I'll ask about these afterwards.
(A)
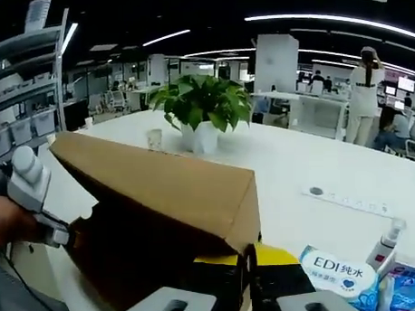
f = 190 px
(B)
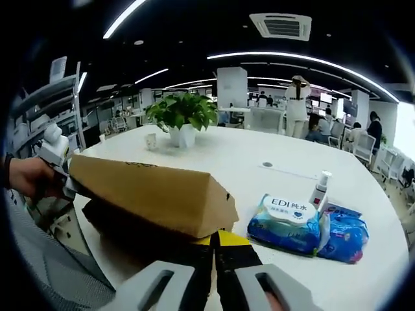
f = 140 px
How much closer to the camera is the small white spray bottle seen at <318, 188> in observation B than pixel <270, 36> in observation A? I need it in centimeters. 418 centimetres
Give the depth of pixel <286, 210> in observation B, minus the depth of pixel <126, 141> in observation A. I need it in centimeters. -71 centimetres
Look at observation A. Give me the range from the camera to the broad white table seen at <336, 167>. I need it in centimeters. About 57 centimetres
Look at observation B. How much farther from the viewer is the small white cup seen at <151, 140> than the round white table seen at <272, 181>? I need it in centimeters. About 29 centimetres
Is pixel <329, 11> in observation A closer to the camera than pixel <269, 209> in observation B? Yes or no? No
